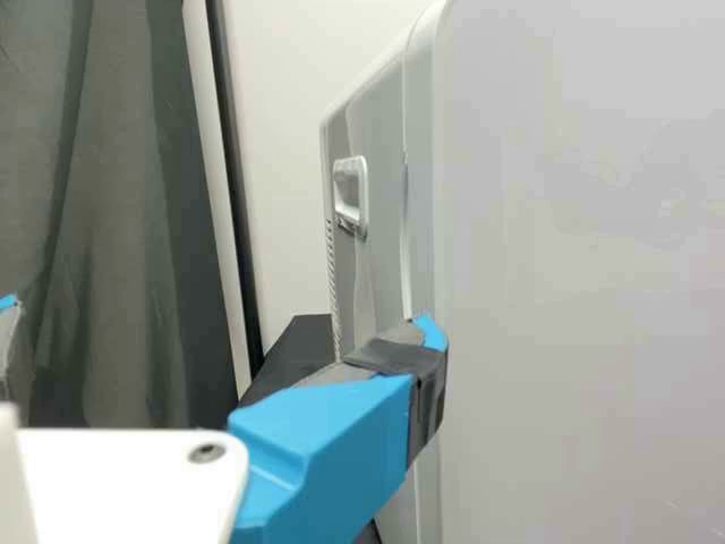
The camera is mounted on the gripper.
**Question:** Now find how far the dark grey curtain @ x=91, y=226 is from the black upright strip @ x=232, y=194. Report lengths in cm. Roughly is fine.
**Answer:** 22 cm.

**Question:** What's the camera's distance to the surface at x=103, y=194 in cm? Roughly is fine.
**Answer:** 80 cm.

**Question:** Is the dark grey curtain @ x=91, y=226 in excess of 40 cm from the lens?
**Answer:** Yes.

